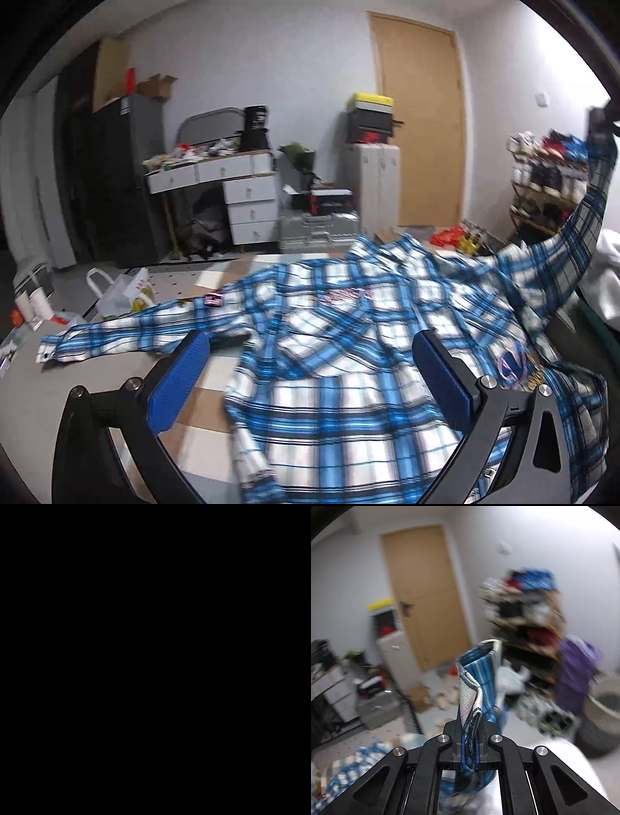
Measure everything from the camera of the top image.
In this image, the depth of the white drawer desk near (240,194) is roughly 140 cm.
The 3D distance between pixel (465,126) and the door near (418,136) comes to 55 cm.
The camera sees pixel (227,271) at a depth of 52 cm.
The door near (418,136) lies at roughly 164 cm from the camera.
The estimated depth of pixel (389,337) from the camera is 33 cm.
The actual distance between the white drawer desk near (240,194) and pixel (245,291) is close to 115 cm.
The distance separating pixel (389,337) and pixel (281,293) is roughly 20 cm.
The picture puts pixel (281,293) at a depth of 42 cm.
